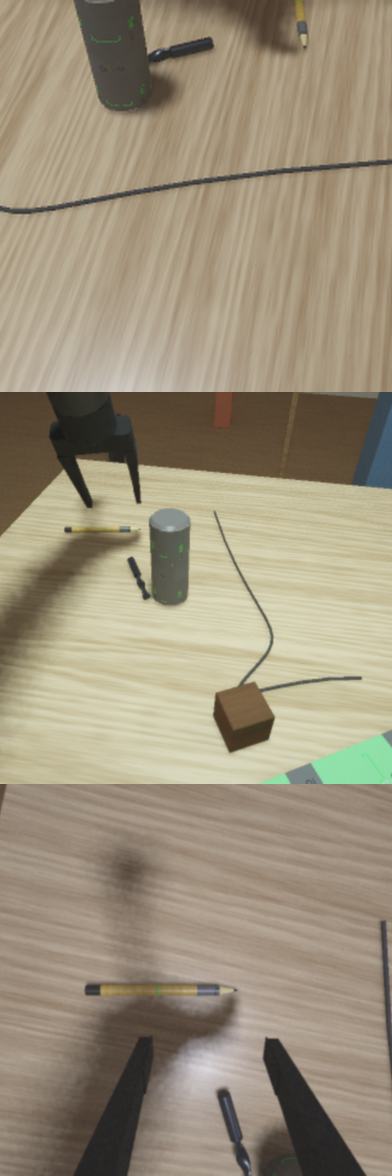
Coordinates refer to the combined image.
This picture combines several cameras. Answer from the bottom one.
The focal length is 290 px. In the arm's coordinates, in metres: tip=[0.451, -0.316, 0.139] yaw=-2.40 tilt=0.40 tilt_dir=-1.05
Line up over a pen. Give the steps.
Pen: pixel (155, 989)
Spot straight below the gripper: (196, 1026)
Error right in the image ≈ -0.036 m
Error up in the image ≈ 0.033 m
Image right, in the arm's axes = (cos(yaw), sin(yaw)) = (cos(-2.40), sin(-2.40)) = (-0.737, -0.675)
Image up, in the arm's axes = (-sin(yaw), cos(yaw)) = (0.675, -0.737)
Move = error right · image right + error up · image up = -0.036 · (-0.737, -0.675) + 0.033 · (0.675, -0.737) = (0.049, 0.000) m
New position = tip + move = (0.451, -0.316) + (0.049, 0.000) = (0.500, -0.316) m
Length of the move = √(0.049² + 0.000²) = 0.049 m
Lined up before the move (within 0.02 m)? 0.049 ≥ 0.02, so no
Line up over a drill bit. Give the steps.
Drill bit: pixel (234, 1130)
Spot straight below the gripper: (196, 1026)
Error right in the image ≈ 0.034 m
Error up in the image ≈ -0.091 m
Image right, in the arm's axes = (cos(yaw), sin(yaw)) = (cos(-2.40), sin(-2.40)) = (-0.737, -0.675)
Image up, in the arm's axes = (-sin(yaw), cos(yaw)) = (0.675, -0.737)
Move = error right · image right + error up · image up = 0.034 · (-0.737, -0.675) + (-0.091) · (0.675, -0.737) = (-0.086, 0.044) m
New position = tip + move = (0.451, -0.316) + (-0.086, 0.044) = (0.365, -0.272) m
Length of the move = √((-0.086)² + 0.044²) = 0.097 m
Lined up before the move (within 0.02 m)? 0.097 ≥ 0.02, so no
